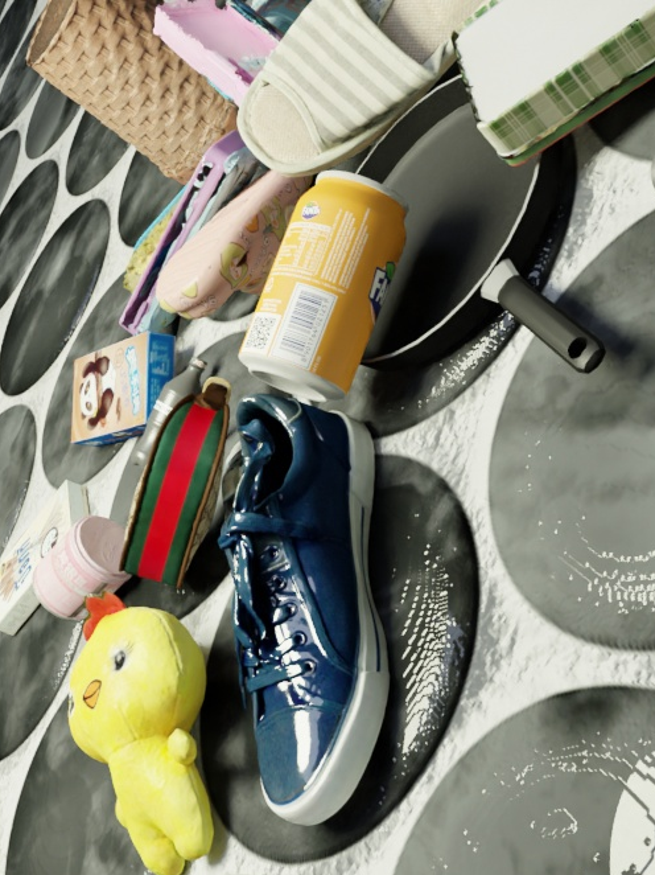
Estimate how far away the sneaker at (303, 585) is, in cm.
76.6
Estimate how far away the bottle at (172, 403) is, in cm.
107.3
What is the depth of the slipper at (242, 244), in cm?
102.6
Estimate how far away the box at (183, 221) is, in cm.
110.9
